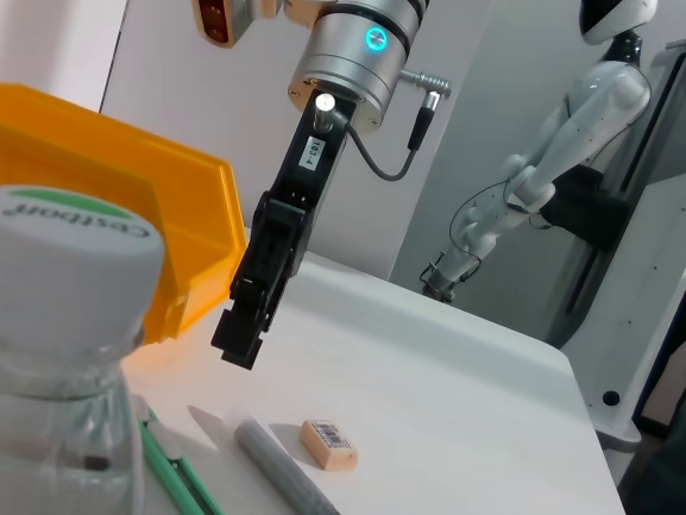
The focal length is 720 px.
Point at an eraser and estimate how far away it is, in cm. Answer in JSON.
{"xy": [328, 445], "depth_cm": 41.4}
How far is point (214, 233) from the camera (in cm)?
54.2
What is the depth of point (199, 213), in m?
0.54
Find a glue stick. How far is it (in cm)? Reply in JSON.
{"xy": [283, 481], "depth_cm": 37.5}
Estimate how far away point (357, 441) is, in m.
0.45
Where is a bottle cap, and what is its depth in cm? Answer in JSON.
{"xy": [60, 253], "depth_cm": 10.9}
